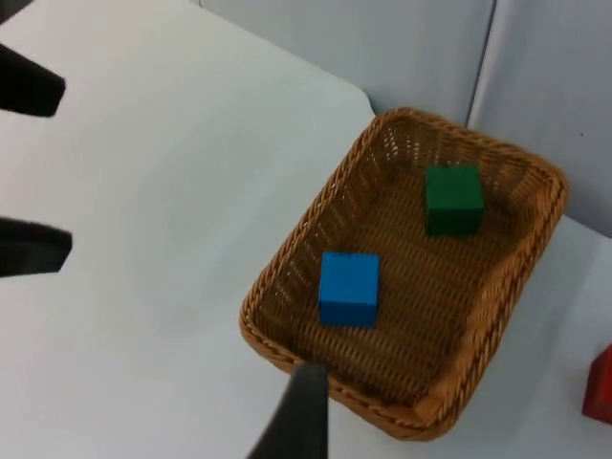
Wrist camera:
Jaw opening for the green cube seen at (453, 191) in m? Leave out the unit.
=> 0.051
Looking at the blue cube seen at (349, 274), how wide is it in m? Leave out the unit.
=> 0.049
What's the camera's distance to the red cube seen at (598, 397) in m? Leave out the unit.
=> 0.460
